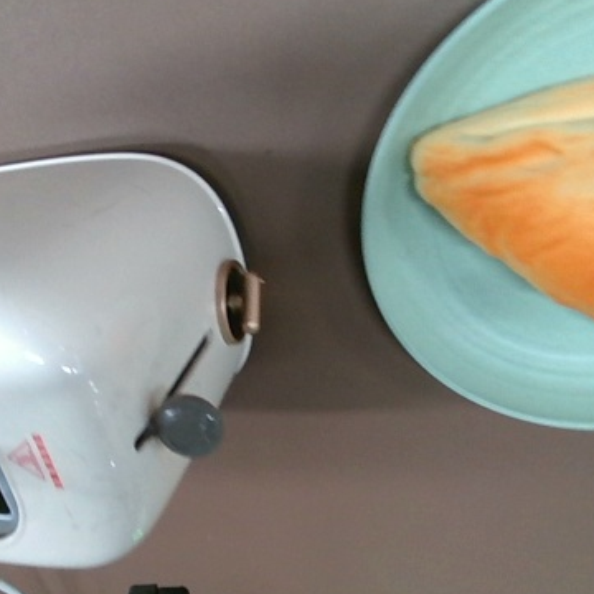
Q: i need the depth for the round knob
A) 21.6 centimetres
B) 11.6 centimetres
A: A
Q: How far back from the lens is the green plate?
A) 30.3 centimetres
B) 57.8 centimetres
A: A
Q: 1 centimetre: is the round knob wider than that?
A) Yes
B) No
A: A
